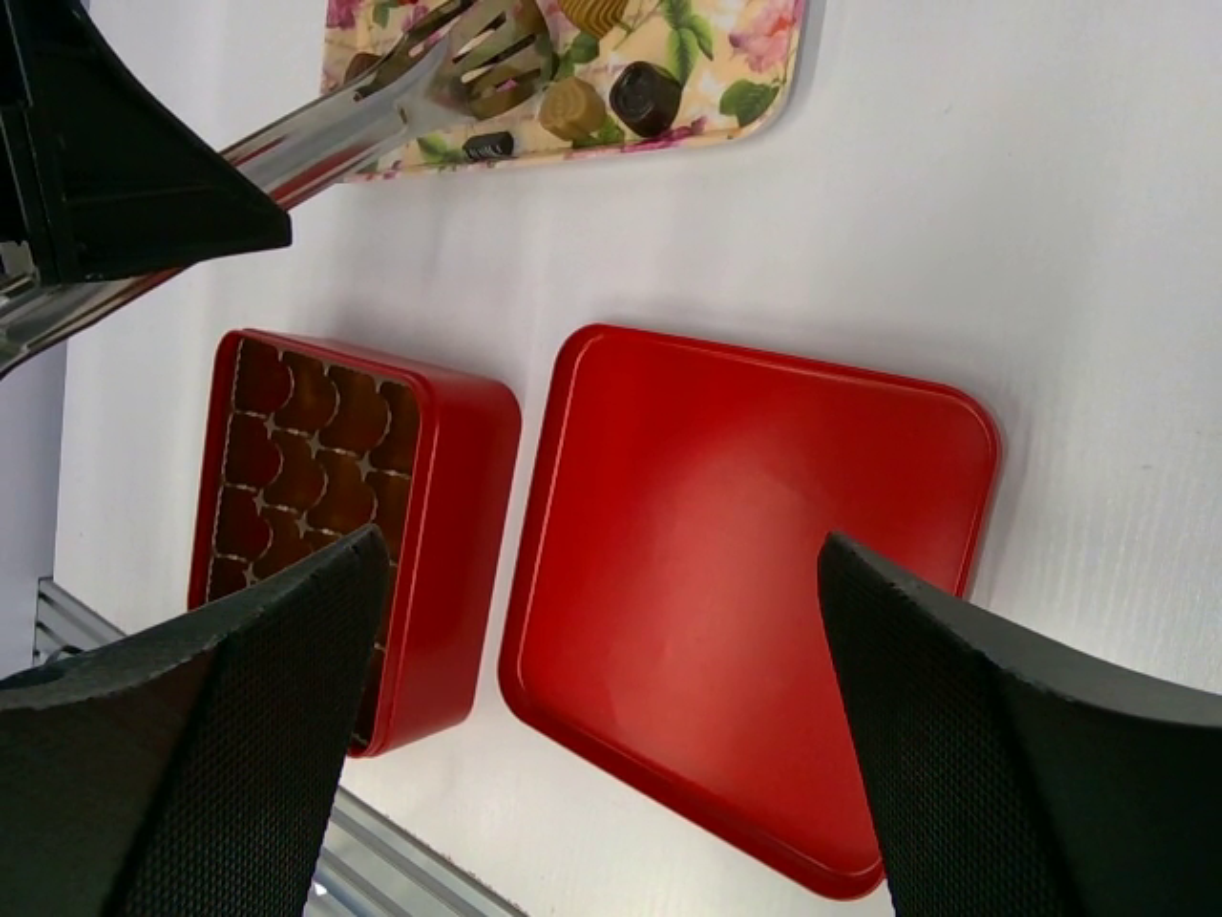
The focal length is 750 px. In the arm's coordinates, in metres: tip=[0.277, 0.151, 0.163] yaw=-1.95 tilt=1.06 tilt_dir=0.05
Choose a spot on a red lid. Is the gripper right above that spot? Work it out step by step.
Red lid: pixel (697, 469)
Spot straight below the gripper: (850, 524)
Gap right in the image ≈ -0.062 m
Gap up in the image ≈ 0.021 m
Image right, in the arm's axes = (cos(yaw), sin(yaw)) = (cos(-1.95), sin(-1.95)) = (-0.370, -0.929)
Image up, in the arm's axes = (-sin(yaw), cos(yaw)) = (0.929, -0.370)
Move = gap right × image right + gap up × image up = -0.062 × (-0.370, -0.929) + 0.021 × (0.929, -0.370) = (0.042, 0.050) m
New position = tip + move = (0.277, 0.151) + (0.042, 0.050) = (0.319, 0.201) m
Distance to move = √(0.042² + 0.050²) = 0.065 m
Lined up (within 0.02 m)? 0.065 ≥ 0.02, so no
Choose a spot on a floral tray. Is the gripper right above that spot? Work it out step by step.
Floral tray: pixel (701, 62)
Spot straight below the gripper: (850, 524)
Gap right in the image ≈ -0.055 m
Gap up in the image ≈ 0.185 m
Image right, in the arm's axes = (cos(yaw), sin(yaw)) = (cos(-1.95), sin(-1.95)) = (-0.370, -0.929)
Image up, in the arm's axes = (-sin(yaw), cos(yaw)) = (0.929, -0.370)
Move = gap right × image right + gap up × image up = -0.055 × (-0.370, -0.929) + 0.185 × (0.929, -0.370) = (0.192, -0.017) m
New position = tip + move = (0.277, 0.151) + (0.192, -0.017) = (0.469, 0.134) m
Distance to move = √(0.192² + (-0.017)²) = 0.193 m
Lined up (within 0.02 m)? 0.193 ≥ 0.02, so no
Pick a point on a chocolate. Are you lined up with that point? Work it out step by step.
Chocolate: pixel (646, 96)
Spot straight below the gripper: (850, 524)
Gap right in the image ≈ -0.075 m
Gap up in the image ≈ 0.171 m
Image right, in the arm's axes = (cos(yaw), sin(yaw)) = (cos(-1.95), sin(-1.95)) = (-0.370, -0.929)
Image up, in the arm's axes = (-sin(yaw), cos(yaw)) = (0.929, -0.370)
Move = gap right × image right + gap up × image up = -0.075 × (-0.370, -0.929) + 0.171 × (0.929, -0.370) = (0.187, 0.006) m
New position = tip + move = (0.277, 0.151) + (0.187, 0.006) = (0.464, 0.157) m
Distance to move = √(0.187² + 0.006²) = 0.187 m
Lined up (within 0.02 m)? 0.187 ≥ 0.02, so no
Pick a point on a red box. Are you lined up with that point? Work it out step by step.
Red box: pixel (333, 438)
Spot straight below the gripper: (850, 524)
Gap right in the image ≈ -0.247 m
Gap up in the image ≈ 0.036 m
Image right, in the arm's axes = (cos(yaw), sin(yaw)) = (cos(-1.95), sin(-1.95)) = (-0.370, -0.929)
Image up, in the arm's axes = (-sin(yaw), cos(yaw)) = (0.929, -0.370)
Move = gap right × image right + gap up × image up = -0.247 × (-0.370, -0.929) + 0.036 × (0.929, -0.370) = (0.125, 0.216) m
New position = tip + move = (0.277, 0.151) + (0.125, 0.216) = (0.402, 0.367) m
Distance to move = √(0.125² + 0.216²) = 0.250 m
Lined up (within 0.02 m)? 0.250 ≥ 0.02, so no
